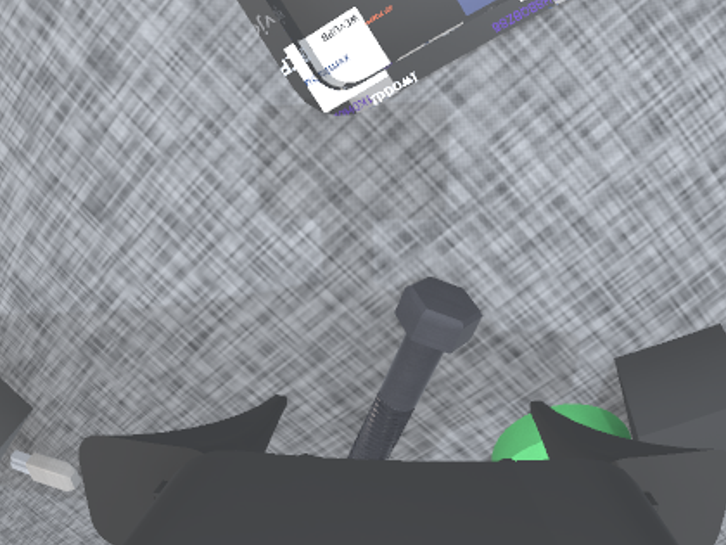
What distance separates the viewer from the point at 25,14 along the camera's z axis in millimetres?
189

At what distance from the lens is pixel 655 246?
192 mm

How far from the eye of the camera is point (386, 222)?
0.205 meters

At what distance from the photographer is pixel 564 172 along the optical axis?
186 mm

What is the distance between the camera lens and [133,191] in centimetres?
21.7

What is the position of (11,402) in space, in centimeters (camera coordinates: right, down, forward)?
(-19.4, 7.5, 28.5)

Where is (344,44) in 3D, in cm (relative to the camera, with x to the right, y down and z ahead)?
(-0.6, -7.1, 17.5)

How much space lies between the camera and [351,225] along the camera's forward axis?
0.208 meters

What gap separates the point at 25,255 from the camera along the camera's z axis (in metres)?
0.243

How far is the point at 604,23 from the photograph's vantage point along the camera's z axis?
161 mm
